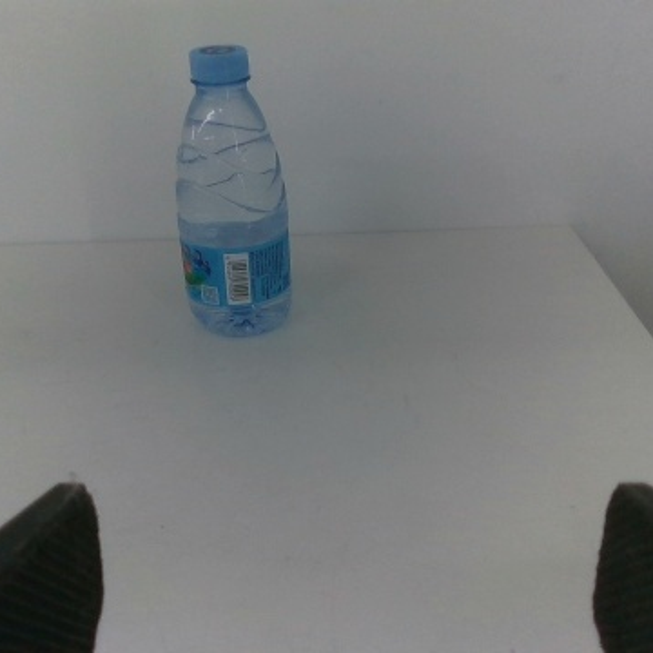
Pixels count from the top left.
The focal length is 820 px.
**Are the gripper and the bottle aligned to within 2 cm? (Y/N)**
N.

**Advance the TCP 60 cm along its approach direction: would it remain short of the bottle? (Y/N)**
N.

